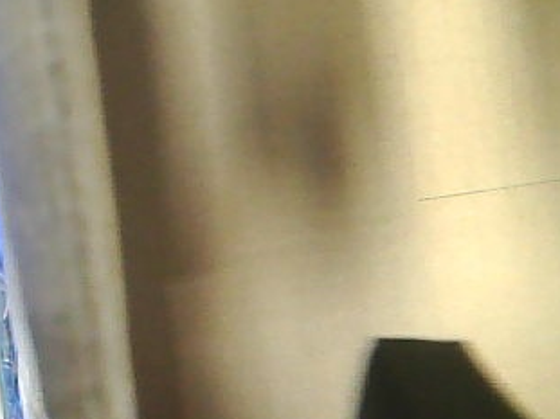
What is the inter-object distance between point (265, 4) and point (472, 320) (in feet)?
0.455

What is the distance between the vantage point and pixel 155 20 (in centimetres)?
30.7

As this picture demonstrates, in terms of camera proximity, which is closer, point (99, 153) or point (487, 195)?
point (99, 153)

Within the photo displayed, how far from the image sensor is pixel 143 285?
307 millimetres

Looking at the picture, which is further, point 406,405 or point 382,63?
point 382,63

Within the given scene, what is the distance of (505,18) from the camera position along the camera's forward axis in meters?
0.348

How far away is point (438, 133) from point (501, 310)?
0.228ft

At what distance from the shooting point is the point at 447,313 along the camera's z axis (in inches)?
13.39

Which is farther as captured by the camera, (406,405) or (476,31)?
(476,31)

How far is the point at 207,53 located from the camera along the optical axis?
1.023 feet

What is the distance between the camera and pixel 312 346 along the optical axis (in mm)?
324

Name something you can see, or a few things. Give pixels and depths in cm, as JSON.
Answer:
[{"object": "box", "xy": [400, 173], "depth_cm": 33.7}]

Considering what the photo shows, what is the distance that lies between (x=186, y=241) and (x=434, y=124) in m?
0.103

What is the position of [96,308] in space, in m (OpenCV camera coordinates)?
(-0.017, 0.009, 0.081)

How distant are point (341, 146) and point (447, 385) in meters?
0.227

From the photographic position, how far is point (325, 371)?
0.325 meters

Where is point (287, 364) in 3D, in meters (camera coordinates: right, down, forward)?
(0.002, 0.055, 0.320)

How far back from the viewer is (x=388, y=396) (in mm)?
108
